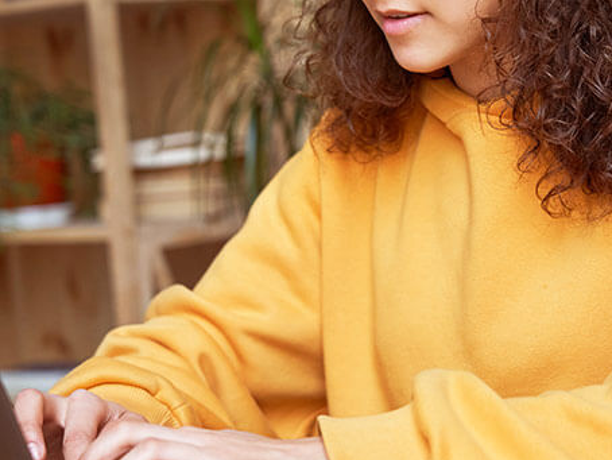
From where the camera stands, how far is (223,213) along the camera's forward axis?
2.83m

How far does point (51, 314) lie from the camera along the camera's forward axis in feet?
11.4

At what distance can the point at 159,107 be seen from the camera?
125 inches

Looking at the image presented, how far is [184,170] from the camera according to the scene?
2.83m

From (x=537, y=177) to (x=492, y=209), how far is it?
0.05 metres

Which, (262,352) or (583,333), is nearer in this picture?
(583,333)

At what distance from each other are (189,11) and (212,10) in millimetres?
62

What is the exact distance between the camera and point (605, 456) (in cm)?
90

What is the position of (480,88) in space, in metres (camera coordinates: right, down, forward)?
(0.17, -0.13, 1.32)

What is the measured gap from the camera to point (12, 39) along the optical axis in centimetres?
343

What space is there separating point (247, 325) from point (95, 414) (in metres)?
0.31

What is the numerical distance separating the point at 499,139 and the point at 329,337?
27 cm

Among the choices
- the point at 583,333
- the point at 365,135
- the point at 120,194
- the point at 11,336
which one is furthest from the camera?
the point at 11,336

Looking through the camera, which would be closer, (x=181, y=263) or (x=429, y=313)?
(x=429, y=313)

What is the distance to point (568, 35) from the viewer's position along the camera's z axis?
1.18 metres

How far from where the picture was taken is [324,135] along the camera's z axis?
1.44 m

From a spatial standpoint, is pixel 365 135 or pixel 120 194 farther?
pixel 120 194

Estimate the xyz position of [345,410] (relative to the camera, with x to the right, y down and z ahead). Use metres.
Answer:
(0.04, 0.18, 1.39)

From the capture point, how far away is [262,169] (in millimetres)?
2628

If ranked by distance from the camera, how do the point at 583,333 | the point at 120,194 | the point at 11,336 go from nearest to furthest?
the point at 583,333, the point at 120,194, the point at 11,336

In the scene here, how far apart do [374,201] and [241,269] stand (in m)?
0.15

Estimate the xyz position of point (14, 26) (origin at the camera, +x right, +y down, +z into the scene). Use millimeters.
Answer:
(-709, -495, 3418)

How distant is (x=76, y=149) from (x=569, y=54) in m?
1.98
